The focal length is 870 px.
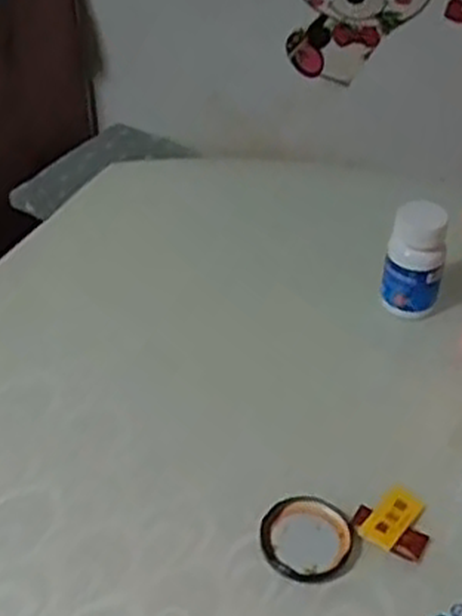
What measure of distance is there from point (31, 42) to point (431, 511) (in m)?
1.41

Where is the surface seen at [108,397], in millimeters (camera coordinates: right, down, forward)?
(-104, 76, 750)

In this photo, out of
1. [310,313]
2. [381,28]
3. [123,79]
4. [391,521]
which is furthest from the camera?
[123,79]

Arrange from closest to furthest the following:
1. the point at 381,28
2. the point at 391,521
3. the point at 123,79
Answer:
the point at 391,521
the point at 381,28
the point at 123,79

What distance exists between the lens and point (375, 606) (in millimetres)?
604

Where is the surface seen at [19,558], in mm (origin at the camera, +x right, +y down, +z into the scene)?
(-150, 179, 634)

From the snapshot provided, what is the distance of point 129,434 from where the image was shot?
2.376 feet

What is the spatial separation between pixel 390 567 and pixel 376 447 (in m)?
0.12

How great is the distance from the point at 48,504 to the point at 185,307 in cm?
21.6

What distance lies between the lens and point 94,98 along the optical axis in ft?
6.42

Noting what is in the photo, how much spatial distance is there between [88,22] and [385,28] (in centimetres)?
65.7

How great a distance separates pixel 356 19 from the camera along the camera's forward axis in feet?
5.14

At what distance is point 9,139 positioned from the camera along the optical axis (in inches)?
72.34

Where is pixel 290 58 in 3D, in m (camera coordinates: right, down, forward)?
(0.117, -0.487, 1.684)

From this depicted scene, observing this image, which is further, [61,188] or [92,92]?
[92,92]

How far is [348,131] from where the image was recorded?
67.91 inches

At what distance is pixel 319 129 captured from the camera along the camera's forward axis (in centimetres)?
177.1

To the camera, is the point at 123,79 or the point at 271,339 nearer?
the point at 271,339

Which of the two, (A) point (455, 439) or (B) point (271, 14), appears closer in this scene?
(A) point (455, 439)

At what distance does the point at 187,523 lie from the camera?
2.126 feet

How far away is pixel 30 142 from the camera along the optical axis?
187.2cm

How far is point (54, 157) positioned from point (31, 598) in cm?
141.3

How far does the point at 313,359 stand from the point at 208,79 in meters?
1.22
